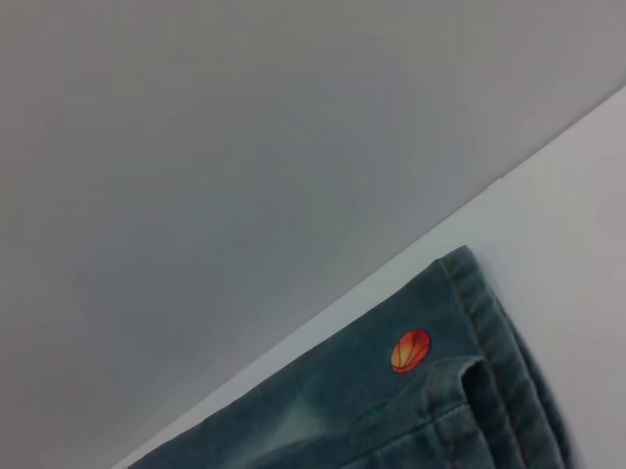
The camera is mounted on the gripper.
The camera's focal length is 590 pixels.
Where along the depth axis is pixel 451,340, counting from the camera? roughly 301 millimetres
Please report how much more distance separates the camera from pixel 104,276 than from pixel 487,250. roughly 85 millimetres
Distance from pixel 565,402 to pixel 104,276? roughly 314 millimetres
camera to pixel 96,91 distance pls roughly 343 millimetres
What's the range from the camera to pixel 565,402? roughly 231 millimetres
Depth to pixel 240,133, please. roughly 362 millimetres
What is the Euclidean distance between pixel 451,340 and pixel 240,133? roughly 174 millimetres
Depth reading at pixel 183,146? roughly 365 millimetres
